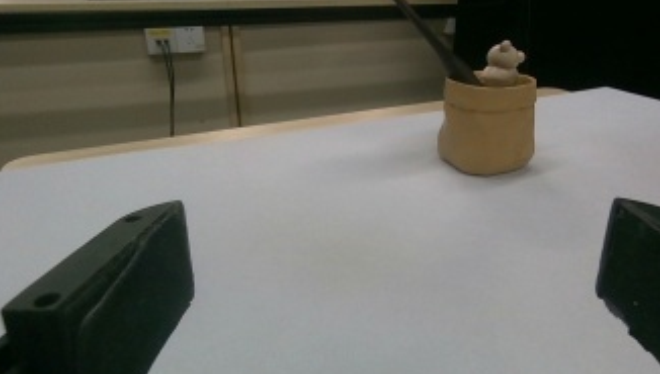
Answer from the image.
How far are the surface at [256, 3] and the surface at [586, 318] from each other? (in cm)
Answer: Somewhere around 136.4 cm.
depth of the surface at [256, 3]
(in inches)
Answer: About 54.0 in.
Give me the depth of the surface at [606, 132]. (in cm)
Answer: I'd estimate 47.2 cm.
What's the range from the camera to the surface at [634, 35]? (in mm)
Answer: Its depth is about 959 mm.
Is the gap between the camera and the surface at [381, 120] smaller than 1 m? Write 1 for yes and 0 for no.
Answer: 1
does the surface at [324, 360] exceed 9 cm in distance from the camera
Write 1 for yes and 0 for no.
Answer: 1
